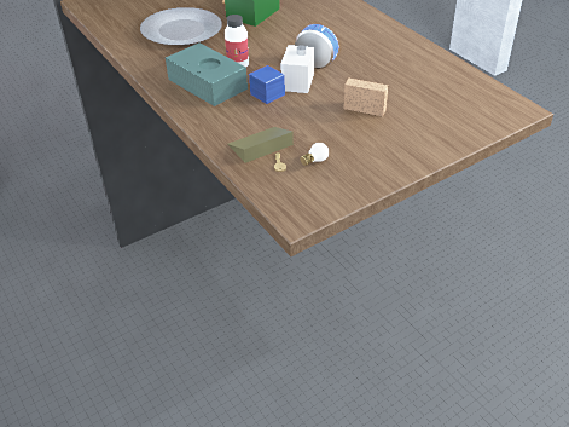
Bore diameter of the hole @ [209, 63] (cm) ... 4.2
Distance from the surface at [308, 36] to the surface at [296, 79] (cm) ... 10.3
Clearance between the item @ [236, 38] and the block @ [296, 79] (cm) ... 8.7
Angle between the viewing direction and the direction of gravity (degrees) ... 47
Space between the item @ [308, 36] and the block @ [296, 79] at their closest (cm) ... 1.7
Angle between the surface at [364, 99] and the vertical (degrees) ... 0
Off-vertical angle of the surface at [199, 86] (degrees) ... 1
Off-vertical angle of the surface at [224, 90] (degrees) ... 0
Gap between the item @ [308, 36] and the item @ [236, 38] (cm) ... 9.5
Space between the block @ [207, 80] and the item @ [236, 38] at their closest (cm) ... 3.1
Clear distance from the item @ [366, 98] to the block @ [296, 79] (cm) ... 8.2
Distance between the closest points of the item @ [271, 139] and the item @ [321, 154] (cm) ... 4.5
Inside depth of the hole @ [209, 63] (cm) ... 0.8
